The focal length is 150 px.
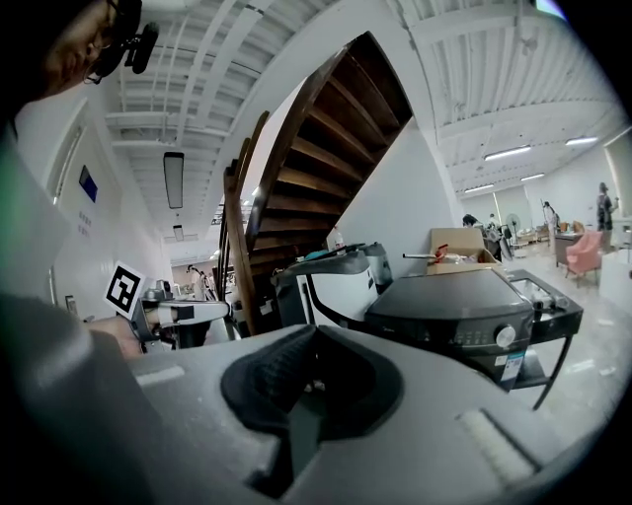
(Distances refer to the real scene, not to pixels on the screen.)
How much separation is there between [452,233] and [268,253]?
231.2cm

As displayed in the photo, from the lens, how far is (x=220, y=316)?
0.594 feet

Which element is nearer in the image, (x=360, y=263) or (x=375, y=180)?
(x=360, y=263)

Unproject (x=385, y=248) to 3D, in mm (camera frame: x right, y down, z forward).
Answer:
(921, -46, 1874)

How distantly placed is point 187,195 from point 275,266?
206.4 cm

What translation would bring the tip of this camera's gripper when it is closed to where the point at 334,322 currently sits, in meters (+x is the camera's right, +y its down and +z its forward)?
(0.113, 0.366, 0.726)

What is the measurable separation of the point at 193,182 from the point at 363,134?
2515 mm

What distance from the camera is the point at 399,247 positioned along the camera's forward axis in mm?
1762

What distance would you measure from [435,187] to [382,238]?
2.988 ft

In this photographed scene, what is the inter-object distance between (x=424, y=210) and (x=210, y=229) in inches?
189.76

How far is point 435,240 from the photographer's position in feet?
4.563

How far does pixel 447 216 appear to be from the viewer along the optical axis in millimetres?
1357

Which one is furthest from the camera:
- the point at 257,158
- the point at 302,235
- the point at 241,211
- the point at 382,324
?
the point at 302,235

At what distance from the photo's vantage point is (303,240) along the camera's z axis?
2.186m

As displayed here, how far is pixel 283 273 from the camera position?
1048mm

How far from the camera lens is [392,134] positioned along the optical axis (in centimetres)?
146.6

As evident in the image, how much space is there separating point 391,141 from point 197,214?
394.4 cm

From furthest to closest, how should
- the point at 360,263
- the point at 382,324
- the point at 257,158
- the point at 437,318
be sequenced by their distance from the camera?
1. the point at 257,158
2. the point at 360,263
3. the point at 382,324
4. the point at 437,318

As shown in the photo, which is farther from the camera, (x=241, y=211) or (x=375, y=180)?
(x=375, y=180)

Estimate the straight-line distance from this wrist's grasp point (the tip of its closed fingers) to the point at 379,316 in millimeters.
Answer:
521

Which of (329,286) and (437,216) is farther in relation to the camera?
(437,216)

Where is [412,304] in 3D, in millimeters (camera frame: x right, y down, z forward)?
(387, 213, 522)

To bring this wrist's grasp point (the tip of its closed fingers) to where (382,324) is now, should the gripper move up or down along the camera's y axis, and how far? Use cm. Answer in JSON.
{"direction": "down", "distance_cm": 22.9}

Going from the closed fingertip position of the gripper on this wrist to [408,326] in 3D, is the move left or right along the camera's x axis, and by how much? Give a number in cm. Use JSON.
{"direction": "right", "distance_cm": 32.5}

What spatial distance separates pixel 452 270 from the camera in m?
0.815

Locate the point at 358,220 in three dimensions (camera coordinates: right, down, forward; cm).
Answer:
(60.5, -44.3, 204.6)

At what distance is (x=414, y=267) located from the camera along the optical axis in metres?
1.673
